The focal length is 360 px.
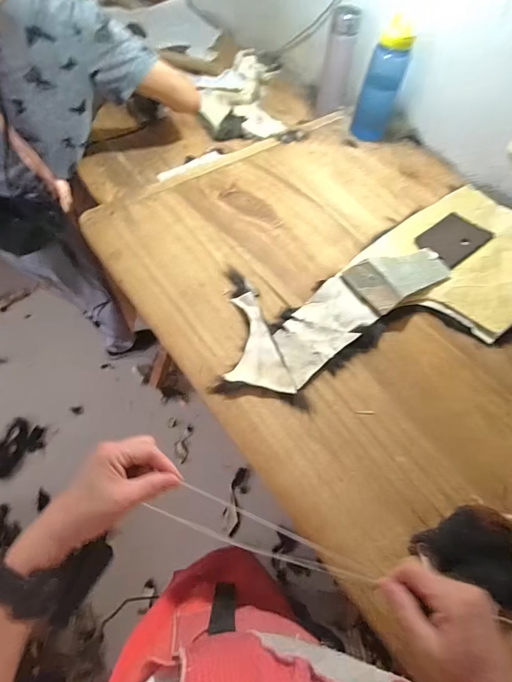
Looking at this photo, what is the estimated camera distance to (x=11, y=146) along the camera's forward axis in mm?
711

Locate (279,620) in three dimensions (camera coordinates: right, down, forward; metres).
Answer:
(0.029, 0.341, 0.439)

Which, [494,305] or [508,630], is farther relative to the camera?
[494,305]

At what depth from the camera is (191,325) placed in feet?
1.889

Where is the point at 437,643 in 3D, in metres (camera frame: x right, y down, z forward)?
(0.153, 0.255, 0.301)

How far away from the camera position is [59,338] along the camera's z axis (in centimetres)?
164.1

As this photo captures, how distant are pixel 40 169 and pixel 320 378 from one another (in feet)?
2.385

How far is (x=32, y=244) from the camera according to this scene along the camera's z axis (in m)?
0.868

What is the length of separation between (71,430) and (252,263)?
124.7cm

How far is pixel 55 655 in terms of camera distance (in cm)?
108.5

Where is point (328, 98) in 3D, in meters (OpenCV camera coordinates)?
(0.182, -0.613, 0.890)

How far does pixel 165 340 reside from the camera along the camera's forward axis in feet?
1.866

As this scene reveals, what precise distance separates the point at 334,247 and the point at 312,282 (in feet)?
0.343

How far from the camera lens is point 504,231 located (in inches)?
27.27

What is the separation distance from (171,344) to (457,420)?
1.484 ft

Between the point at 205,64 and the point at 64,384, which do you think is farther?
the point at 64,384

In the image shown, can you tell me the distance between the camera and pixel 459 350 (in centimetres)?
59.0

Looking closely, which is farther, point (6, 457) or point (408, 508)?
point (6, 457)

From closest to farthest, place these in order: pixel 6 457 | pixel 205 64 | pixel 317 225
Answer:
pixel 317 225 < pixel 205 64 < pixel 6 457

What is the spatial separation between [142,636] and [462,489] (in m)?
0.462

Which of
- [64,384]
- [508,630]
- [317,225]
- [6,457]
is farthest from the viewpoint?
[64,384]

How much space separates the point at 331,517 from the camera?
454mm

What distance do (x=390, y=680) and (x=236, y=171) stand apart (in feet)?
2.667
